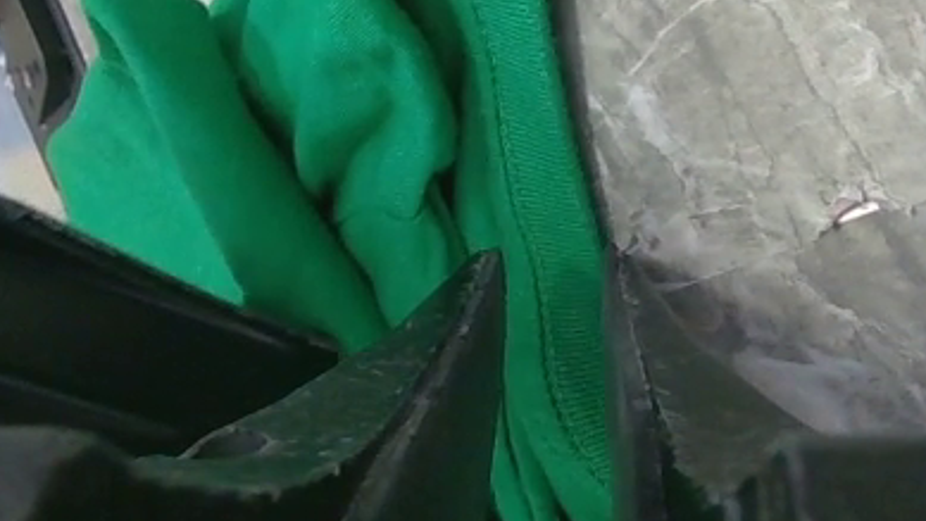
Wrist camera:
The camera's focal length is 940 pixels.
**Relative to the hand, does the green cloth seen at (305, 143) fall on the left or right?**
Left.

**How much reach is still needed along the approach axis to get level with the green cloth seen at (305, 143)?**
3.6 centimeters.

